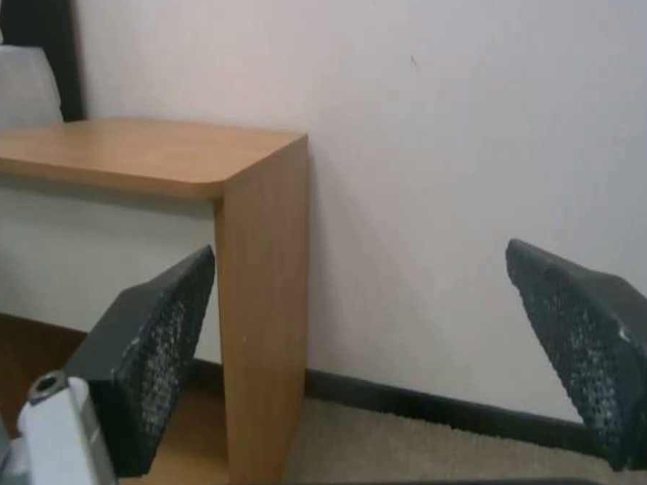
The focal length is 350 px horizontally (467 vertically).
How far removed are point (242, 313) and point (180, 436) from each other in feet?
0.995

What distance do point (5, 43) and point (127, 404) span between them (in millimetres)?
821

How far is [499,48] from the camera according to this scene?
564 mm

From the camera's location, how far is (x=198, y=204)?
365 mm

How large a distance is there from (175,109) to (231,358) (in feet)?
1.504

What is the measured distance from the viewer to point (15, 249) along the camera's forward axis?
1.436 feet

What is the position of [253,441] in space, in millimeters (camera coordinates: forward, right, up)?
(497, -99, -212)

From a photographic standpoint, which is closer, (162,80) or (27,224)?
(27,224)

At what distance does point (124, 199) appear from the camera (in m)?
0.383

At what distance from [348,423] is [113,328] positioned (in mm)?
728

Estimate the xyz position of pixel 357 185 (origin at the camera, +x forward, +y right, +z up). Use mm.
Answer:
(668, 64, 81)

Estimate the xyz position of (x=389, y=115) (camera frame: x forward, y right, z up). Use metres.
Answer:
(0.625, 0.117, 0.170)

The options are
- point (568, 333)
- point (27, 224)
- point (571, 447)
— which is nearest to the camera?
point (568, 333)

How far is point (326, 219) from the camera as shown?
2.288 ft

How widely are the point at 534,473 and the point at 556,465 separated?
0.184ft

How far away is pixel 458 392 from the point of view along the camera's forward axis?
73.5 cm

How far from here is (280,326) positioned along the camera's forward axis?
0.579 m

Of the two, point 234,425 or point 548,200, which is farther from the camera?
point 548,200

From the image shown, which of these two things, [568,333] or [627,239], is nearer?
[568,333]

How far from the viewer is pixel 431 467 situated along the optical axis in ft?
2.229

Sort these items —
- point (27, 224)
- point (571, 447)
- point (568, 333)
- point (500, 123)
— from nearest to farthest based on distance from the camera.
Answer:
1. point (568, 333)
2. point (27, 224)
3. point (500, 123)
4. point (571, 447)

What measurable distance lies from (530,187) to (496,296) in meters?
0.165

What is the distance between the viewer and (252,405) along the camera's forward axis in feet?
1.592
